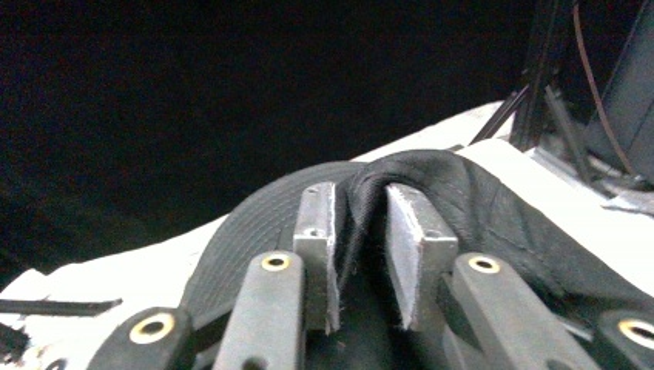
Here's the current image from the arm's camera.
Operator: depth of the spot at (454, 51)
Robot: Estimated at 3.8 ft.
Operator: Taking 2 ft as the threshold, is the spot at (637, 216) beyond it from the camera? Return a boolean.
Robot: true
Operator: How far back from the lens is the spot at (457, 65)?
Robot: Somewhere near 3.9 ft.
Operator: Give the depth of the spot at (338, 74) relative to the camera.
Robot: About 3.5 ft from the camera.
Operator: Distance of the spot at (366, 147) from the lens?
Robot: About 4.3 ft from the camera.
